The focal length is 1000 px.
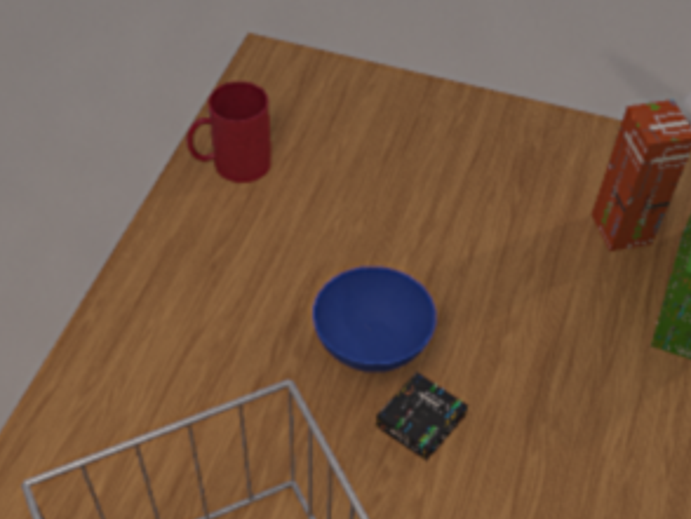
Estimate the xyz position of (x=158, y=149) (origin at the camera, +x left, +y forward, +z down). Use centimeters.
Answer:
(51.5, 280.9, -30.1)

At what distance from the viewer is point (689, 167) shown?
4.926ft

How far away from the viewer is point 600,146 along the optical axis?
1.526 metres

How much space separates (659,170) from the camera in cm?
128.2

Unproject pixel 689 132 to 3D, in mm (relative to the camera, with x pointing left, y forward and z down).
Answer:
(-421, 1255, -153)

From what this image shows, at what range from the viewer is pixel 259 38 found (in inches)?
65.74

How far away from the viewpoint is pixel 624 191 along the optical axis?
52.08 inches

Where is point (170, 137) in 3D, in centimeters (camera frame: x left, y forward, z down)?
(48.8, 284.0, -33.6)

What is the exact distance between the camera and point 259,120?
4.547ft

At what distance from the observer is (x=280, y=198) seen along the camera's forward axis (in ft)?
4.722

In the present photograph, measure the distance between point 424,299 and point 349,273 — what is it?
10.1 cm

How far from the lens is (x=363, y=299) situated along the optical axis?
4.263 feet

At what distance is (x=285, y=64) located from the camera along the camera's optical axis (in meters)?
1.630
